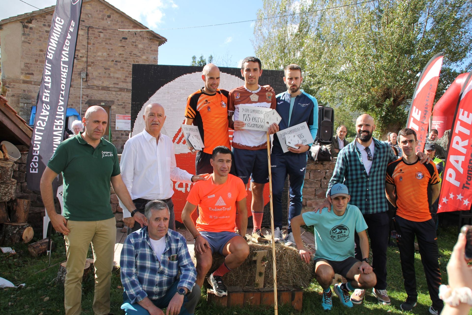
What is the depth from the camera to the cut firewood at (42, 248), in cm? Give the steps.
Edges: (29, 252), (52, 241)
True size across the line of sight ≈ 37.8 cm
Size in pixels = sqrt((52 - 29)^2 + (252 - 241)^2) = 25 px
Focal length ≈ 330 px
Depth = focal length * true size / size in pixels = 330 * 37.8 / 25 = 499.0 cm
